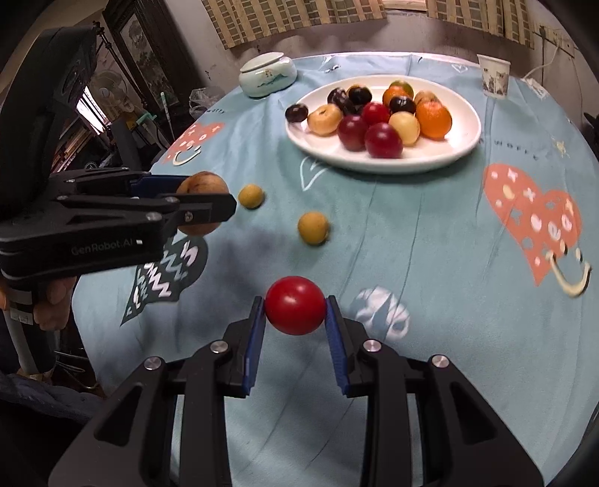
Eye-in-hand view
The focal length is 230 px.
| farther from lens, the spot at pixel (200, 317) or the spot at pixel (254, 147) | The spot at pixel (254, 147). |
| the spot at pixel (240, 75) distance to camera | 409 mm. |
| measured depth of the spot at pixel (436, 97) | 210 mm. |
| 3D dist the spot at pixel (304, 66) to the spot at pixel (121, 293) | 663 mm. |
